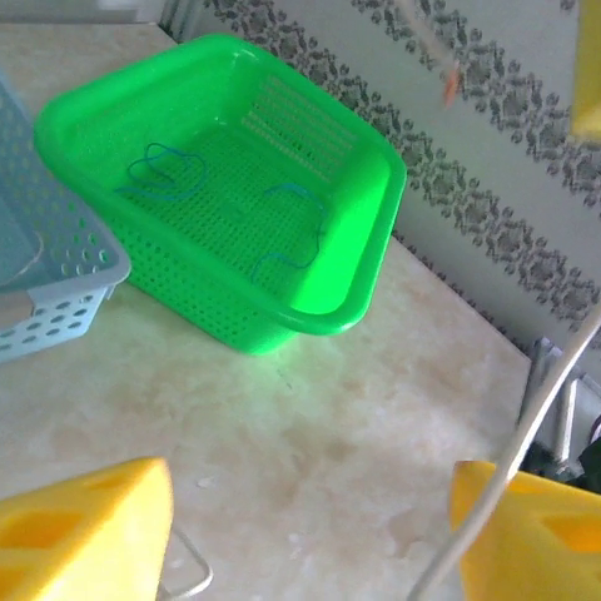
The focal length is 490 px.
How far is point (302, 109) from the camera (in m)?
0.594
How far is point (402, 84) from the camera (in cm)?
65.3
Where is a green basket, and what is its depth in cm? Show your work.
Location: (352, 282)
Endpoints: (83, 85), (374, 291)
Size in the image = √((374 - 83)² + (291 - 85)²) = 357 px
True size ≈ 26.5 cm
Depth = focal length · true size / size in the image = 490 · 26.5 / 357 = 36.4 cm
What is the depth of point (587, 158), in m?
0.585
